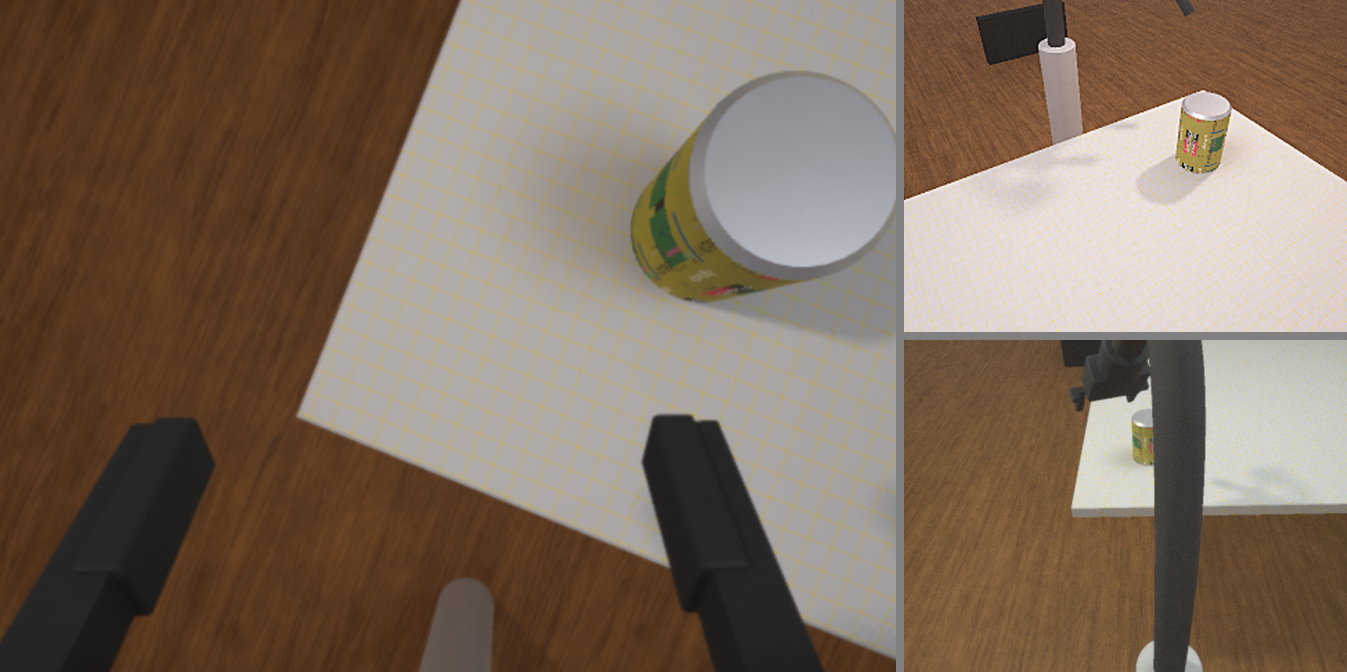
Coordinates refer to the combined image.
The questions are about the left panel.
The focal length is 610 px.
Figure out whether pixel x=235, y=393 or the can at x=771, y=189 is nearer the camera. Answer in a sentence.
The can at x=771, y=189 is closer to the camera.

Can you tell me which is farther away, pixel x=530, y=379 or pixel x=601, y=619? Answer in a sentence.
It's pixel x=601, y=619.

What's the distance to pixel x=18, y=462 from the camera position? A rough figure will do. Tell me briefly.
Maybe 106 centimetres.

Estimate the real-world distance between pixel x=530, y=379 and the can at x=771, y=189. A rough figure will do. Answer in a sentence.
It comes to 15 centimetres.

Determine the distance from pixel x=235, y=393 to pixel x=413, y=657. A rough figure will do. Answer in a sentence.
It comes to 52 centimetres.

